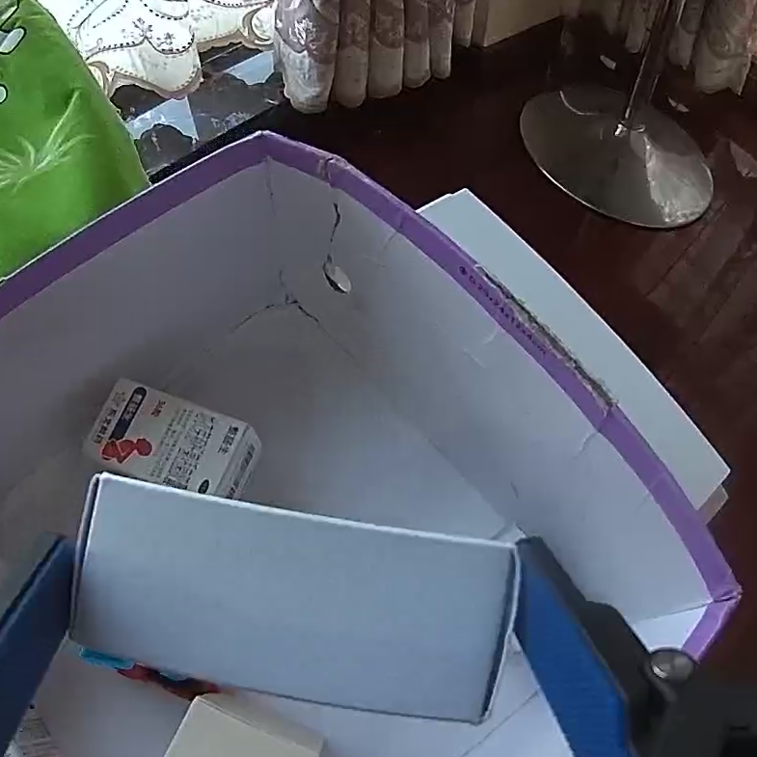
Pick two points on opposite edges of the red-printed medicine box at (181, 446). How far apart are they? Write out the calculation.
Physical size ≈ 7.4 cm
Edge pixels: (95, 419), (251, 469)
Size in the image = sqrt((251 - 95)^2 + (469 - 419)^2) = 164 px
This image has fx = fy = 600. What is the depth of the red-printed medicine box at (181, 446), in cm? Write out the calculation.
Distance from the camera = focal length * physical size / size in the image = 600 * 7.4 / 164 = 27.1 cm
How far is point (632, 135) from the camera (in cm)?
96.5
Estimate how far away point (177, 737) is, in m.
0.183
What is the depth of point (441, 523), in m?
0.262
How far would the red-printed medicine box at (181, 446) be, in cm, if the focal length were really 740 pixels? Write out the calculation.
Distance from the camera = focal length * physical size / size in the image = 740 * 7.4 / 164 = 33.4 cm
